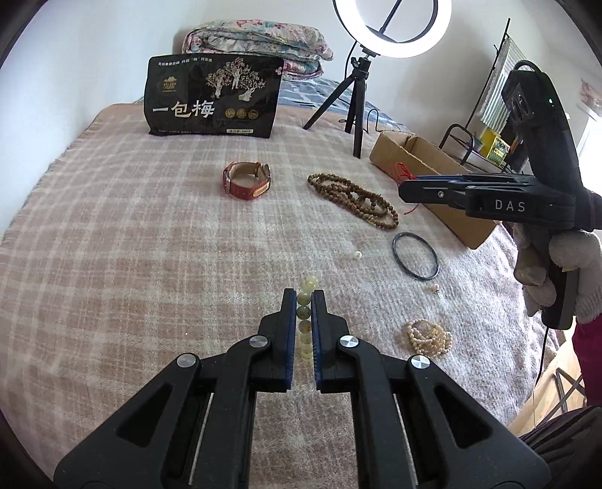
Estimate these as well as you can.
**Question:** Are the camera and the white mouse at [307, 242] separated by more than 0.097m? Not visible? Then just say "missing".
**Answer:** missing

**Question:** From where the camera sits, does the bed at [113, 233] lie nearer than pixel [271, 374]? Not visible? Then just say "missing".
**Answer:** No.

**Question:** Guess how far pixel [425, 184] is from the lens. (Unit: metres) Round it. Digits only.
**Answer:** 0.16

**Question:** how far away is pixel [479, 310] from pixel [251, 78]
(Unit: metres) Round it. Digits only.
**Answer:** 0.47

